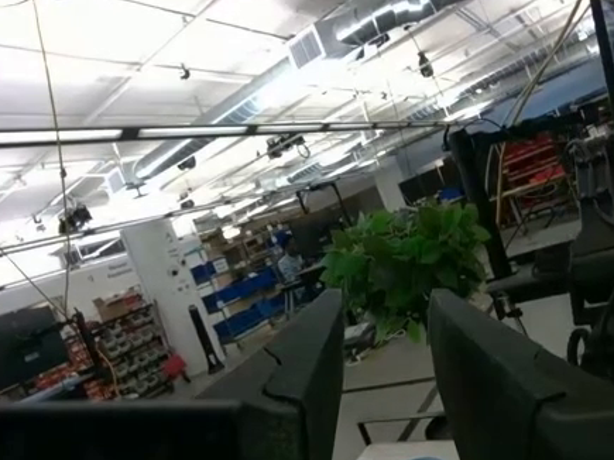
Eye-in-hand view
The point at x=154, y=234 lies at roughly 213.6 inches from the camera.
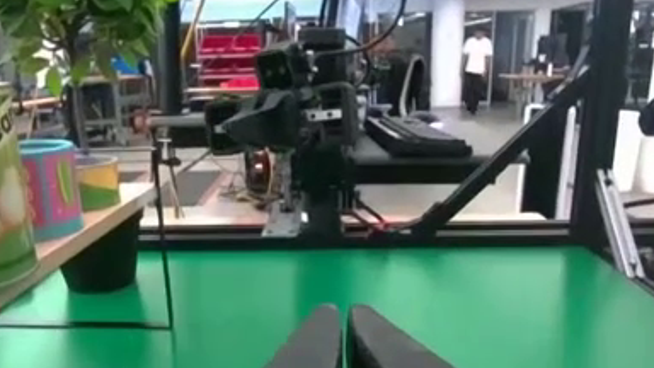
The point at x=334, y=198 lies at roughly 30.3 inches from the camera.
